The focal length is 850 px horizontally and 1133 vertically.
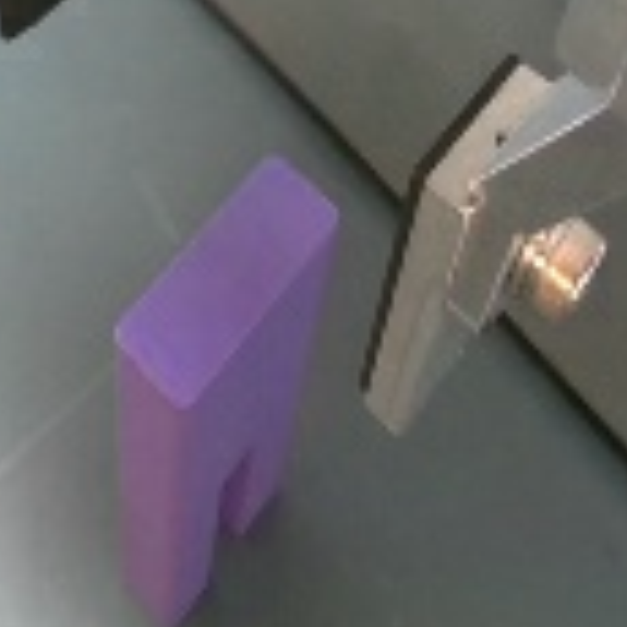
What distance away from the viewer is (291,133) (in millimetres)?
337

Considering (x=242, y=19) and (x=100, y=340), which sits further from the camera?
(x=242, y=19)

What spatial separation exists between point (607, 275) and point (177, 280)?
167mm

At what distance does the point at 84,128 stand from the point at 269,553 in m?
0.145

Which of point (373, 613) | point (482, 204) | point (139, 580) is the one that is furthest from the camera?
point (373, 613)

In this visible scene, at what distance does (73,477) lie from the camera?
0.851 ft

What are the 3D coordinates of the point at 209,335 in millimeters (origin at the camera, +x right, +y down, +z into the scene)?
(-21, 3, 172)

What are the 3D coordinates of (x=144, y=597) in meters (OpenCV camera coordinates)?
(-0.048, 0.061, 0.240)

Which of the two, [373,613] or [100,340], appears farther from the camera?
[100,340]

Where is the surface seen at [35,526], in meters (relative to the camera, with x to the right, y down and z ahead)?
(-0.085, 0.049, 0.250)

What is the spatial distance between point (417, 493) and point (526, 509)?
0.034 m

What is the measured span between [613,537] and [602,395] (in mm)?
34

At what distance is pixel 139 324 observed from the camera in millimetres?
171

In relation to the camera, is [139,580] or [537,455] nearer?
[139,580]

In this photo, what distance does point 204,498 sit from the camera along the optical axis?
205mm

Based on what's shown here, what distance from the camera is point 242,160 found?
327 mm

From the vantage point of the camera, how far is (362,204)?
0.327 metres

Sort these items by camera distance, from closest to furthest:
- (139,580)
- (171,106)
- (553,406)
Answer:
(139,580), (553,406), (171,106)

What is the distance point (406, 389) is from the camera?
0.443 ft

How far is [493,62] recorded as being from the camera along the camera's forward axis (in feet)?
1.002

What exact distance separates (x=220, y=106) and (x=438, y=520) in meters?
0.147

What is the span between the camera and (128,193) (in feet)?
1.022
